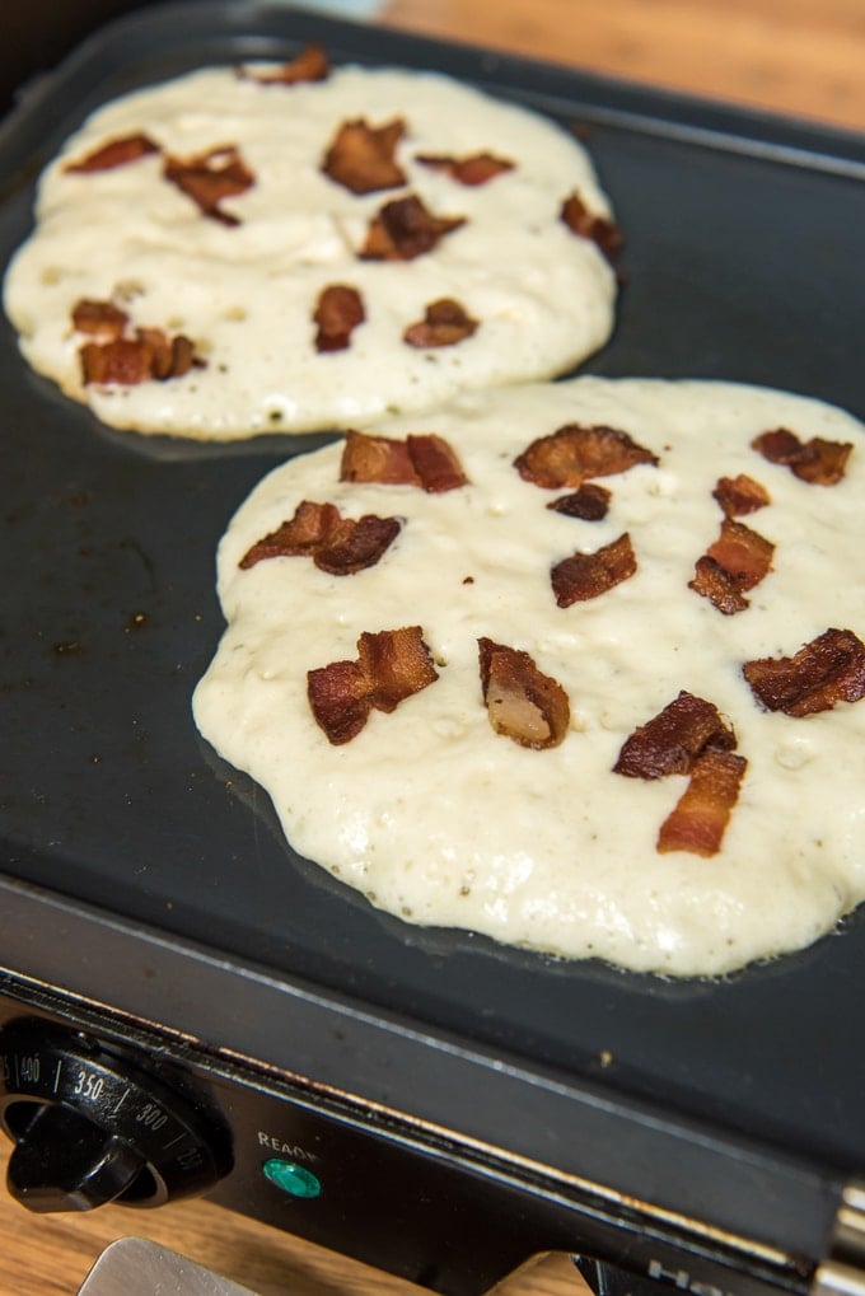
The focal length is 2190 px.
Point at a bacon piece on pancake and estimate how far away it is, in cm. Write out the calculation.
Position in the image: (327, 539)
Endpoints: (253, 544), (398, 533)
Apparent size = √((398 - 253)² + (544 - 533)²) = 145 px
Real size ≈ 3.3 cm
Depth = focal length × real size / apparent size = 2190 × 3.3 / 145 = 49.8 cm
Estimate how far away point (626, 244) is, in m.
0.584
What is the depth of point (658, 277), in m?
0.575
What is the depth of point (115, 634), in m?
0.488
